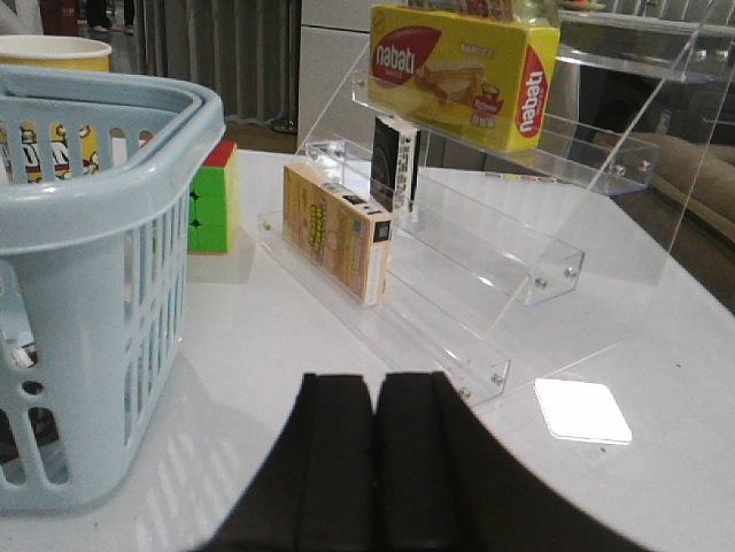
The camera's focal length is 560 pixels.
Depth of pixel (144,121) from the viewer?
A: 0.250 m
B: 0.375 m
C: 0.167 m
D: 0.563 m

B

Which is closer: pixel (131,207), pixel (252,153)?
A: pixel (131,207)
B: pixel (252,153)

A

How do pixel (268,369) and pixel (190,436) compare, which is closer to the camera?
A: pixel (190,436)
B: pixel (268,369)

A

Tell me if pixel (109,436) is nearer to the camera than 0.5 m.
A: No
B: Yes

B

Under 0.3 m from the camera, pixel (307,190)?
A: No
B: Yes

A

